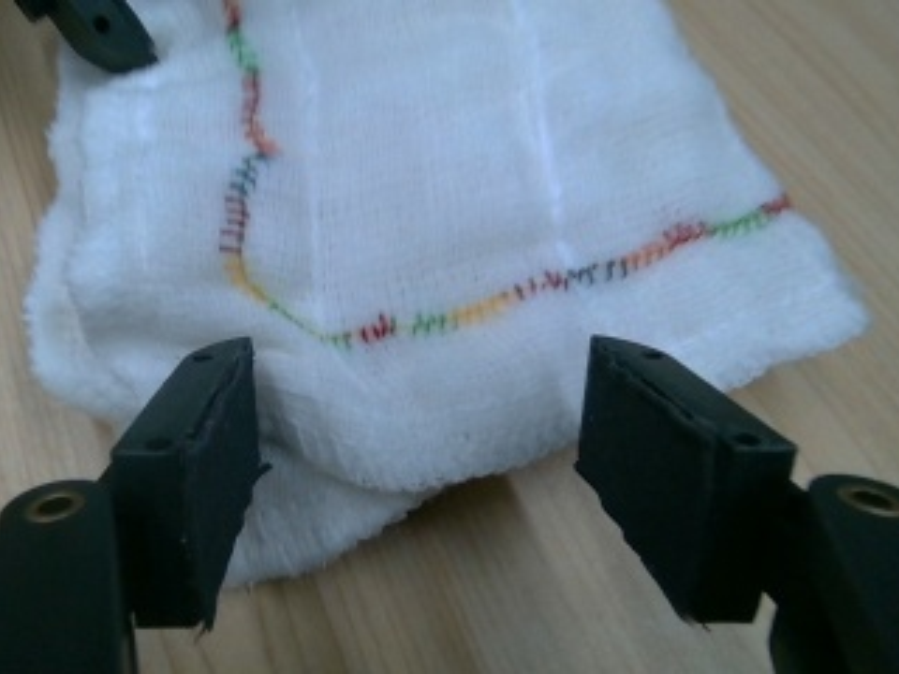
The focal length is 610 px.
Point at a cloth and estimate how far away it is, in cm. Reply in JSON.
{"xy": [414, 189], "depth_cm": 11.6}
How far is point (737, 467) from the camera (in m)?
0.064
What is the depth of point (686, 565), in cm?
7.0
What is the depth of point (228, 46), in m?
0.125
